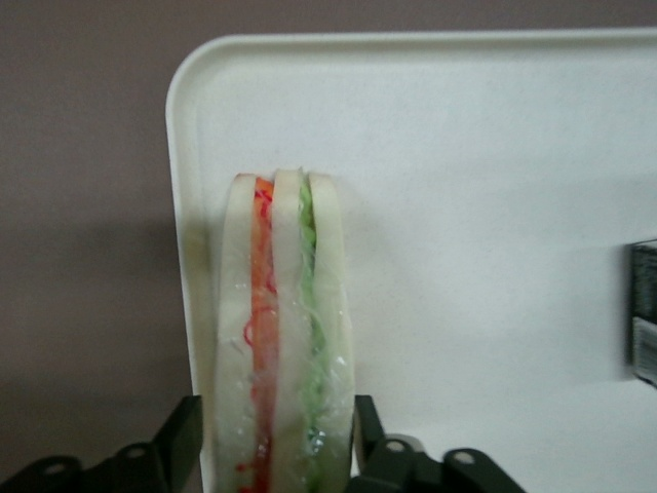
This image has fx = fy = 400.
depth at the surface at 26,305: 20.5 centimeters
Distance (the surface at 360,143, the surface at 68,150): 14.2 centimeters
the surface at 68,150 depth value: 19.3 centimeters
